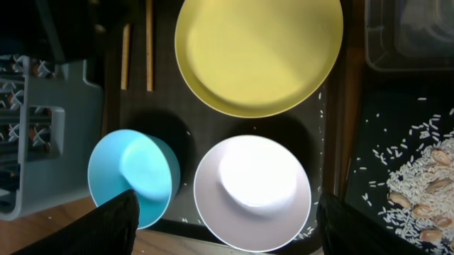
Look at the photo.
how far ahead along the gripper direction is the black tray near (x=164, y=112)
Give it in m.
0.213
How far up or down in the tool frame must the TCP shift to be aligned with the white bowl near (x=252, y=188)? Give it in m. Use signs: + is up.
-0.109
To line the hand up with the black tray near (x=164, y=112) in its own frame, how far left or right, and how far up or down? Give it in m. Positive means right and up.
(-0.081, -0.040)
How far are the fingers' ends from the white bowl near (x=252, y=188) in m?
0.185
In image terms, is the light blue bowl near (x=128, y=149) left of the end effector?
yes
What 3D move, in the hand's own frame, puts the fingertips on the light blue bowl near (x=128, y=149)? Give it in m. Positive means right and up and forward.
(-0.133, -0.089, 0.200)
